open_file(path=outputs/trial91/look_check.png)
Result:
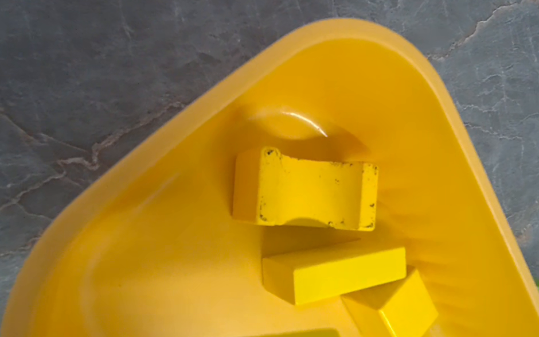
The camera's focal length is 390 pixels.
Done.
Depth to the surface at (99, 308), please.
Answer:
14.7 centimetres
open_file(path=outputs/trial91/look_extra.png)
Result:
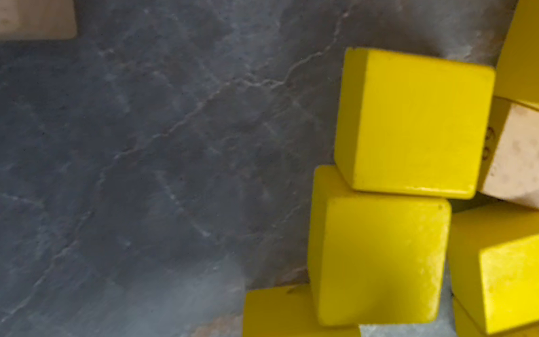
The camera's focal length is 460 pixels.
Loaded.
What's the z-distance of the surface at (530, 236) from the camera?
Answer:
11.0 centimetres
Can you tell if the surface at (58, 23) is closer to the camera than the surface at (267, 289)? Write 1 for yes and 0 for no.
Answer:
1
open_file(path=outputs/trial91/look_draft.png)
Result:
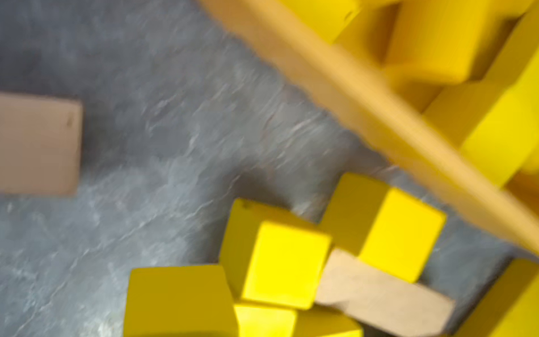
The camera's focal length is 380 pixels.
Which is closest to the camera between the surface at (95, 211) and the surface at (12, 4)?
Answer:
the surface at (12, 4)
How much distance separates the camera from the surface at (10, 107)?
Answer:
10.0 centimetres
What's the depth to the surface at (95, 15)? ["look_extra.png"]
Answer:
12.2 centimetres
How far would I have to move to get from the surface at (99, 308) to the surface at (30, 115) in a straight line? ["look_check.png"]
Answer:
7.3 centimetres
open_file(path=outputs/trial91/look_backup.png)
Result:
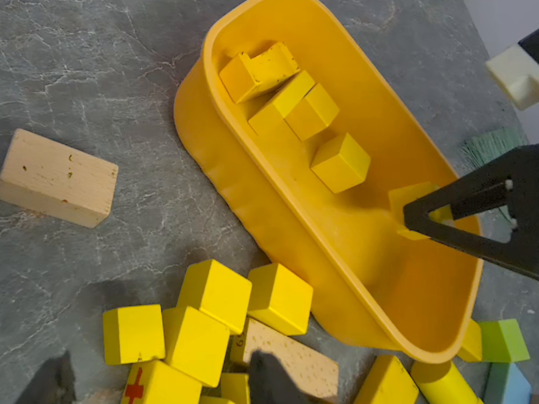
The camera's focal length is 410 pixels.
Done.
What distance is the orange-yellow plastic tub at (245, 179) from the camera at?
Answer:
26.0 centimetres
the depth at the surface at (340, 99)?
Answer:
37.0 centimetres
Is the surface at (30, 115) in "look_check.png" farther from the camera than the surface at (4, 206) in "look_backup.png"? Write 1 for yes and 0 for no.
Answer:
0
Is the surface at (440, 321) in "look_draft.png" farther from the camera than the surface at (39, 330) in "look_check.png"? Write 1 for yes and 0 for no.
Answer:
1
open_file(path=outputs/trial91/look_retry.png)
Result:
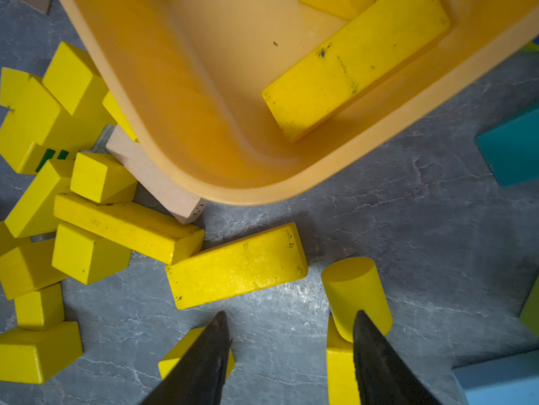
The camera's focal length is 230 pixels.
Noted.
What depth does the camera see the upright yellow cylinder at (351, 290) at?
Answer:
10.8 centimetres
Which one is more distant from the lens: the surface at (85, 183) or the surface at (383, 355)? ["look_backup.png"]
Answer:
the surface at (383, 355)
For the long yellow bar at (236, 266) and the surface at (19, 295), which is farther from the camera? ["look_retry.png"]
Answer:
the surface at (19, 295)
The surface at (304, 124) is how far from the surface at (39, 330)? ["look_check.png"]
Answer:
13.1 centimetres
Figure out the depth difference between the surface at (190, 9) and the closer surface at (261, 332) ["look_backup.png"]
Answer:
6.1 centimetres
